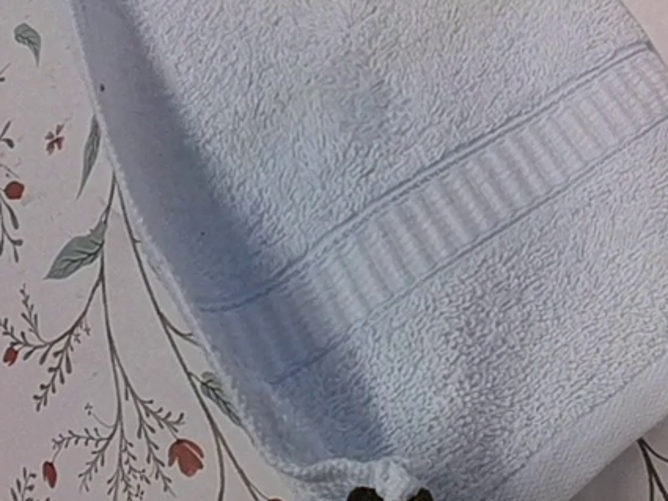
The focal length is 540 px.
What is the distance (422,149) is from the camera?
13.9 cm

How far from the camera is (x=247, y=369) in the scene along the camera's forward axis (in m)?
0.14

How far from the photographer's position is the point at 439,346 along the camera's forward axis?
12.9 cm

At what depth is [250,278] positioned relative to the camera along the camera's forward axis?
14.3 centimetres

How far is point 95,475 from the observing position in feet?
0.51

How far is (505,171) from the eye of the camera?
134mm

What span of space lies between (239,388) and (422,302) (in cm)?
5.4

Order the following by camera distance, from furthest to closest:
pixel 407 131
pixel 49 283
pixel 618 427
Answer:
pixel 49 283
pixel 407 131
pixel 618 427

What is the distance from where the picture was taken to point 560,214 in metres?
0.13

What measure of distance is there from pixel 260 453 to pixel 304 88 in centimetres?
10.2

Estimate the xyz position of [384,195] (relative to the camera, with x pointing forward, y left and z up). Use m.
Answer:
(0.139, -0.013, 0.014)

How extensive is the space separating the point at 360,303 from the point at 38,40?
0.578 feet

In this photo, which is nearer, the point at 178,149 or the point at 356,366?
the point at 356,366

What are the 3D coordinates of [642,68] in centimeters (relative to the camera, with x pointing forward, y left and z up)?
(13.3, -9.0, 5.4)

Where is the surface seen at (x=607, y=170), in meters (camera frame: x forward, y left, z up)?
(0.129, -0.073, 0.021)

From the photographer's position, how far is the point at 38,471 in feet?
0.52

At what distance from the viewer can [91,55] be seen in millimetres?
173

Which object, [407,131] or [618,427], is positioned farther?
[407,131]

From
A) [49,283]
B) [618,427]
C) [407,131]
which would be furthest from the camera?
[49,283]

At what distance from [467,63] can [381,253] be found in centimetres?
5.9

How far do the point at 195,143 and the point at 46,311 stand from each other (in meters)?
0.08

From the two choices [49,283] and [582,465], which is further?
[49,283]

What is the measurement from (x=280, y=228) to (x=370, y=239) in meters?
0.02
